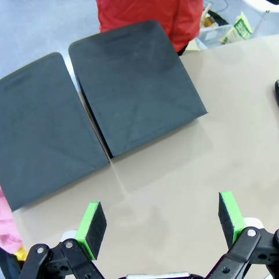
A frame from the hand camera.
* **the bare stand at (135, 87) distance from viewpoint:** 40 cm
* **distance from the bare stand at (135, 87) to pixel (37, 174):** 25 cm
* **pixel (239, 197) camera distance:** 42 cm
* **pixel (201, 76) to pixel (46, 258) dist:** 54 cm
